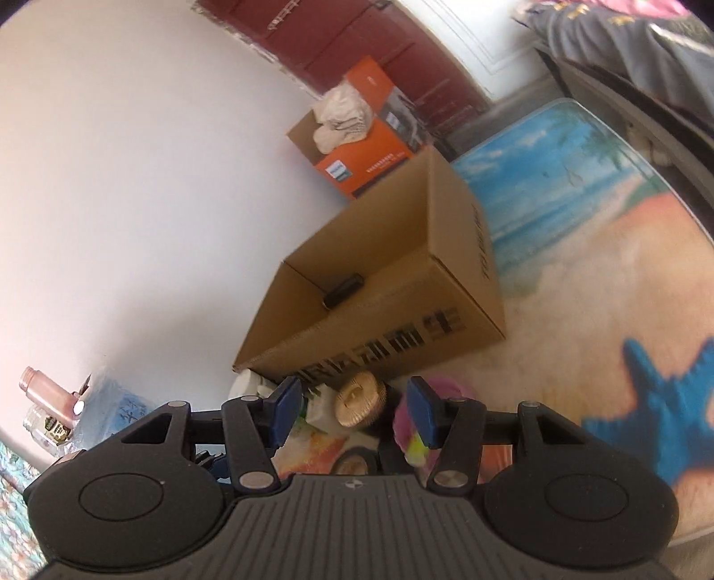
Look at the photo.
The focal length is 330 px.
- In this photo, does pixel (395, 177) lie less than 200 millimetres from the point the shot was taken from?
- no
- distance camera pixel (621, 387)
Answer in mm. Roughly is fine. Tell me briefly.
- Approximately 163 millimetres.
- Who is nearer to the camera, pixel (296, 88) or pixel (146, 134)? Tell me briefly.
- The nearer one is pixel (146, 134).
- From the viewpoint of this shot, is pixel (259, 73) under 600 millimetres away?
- no
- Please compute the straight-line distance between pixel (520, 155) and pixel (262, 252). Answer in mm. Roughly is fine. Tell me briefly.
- Roughly 986 millimetres in a straight line.
